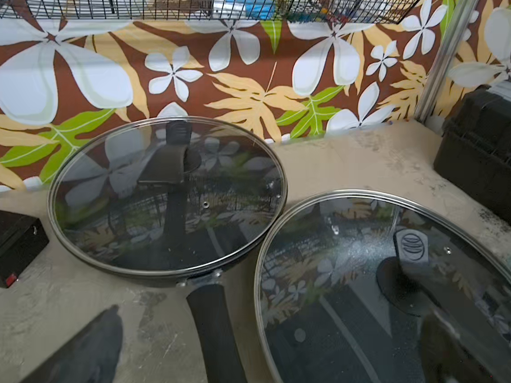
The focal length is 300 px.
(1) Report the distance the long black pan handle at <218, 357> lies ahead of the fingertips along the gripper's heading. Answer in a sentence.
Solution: The approach depth from the fingertips to the long black pan handle at <218, 357> is about 8.3 cm.
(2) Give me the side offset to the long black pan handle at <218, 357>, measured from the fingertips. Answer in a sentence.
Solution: To be in line with the long black pan handle at <218, 357>, the fingertips should slide 4.4 cm to the left.
